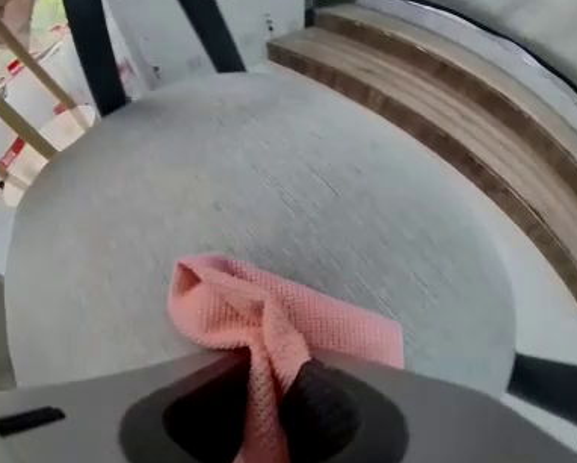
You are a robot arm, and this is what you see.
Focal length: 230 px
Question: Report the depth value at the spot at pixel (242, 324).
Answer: The camera is 10.2 centimeters from the spot at pixel (242, 324).

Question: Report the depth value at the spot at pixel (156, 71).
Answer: The camera is 71.6 centimeters from the spot at pixel (156, 71).

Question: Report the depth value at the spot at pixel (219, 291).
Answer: The camera is 10.3 centimeters from the spot at pixel (219, 291).

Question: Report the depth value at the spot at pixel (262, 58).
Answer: The camera is 99.4 centimeters from the spot at pixel (262, 58).

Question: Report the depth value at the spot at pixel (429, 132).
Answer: The camera is 68.8 centimeters from the spot at pixel (429, 132).

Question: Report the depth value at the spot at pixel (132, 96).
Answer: The camera is 78.8 centimeters from the spot at pixel (132, 96).

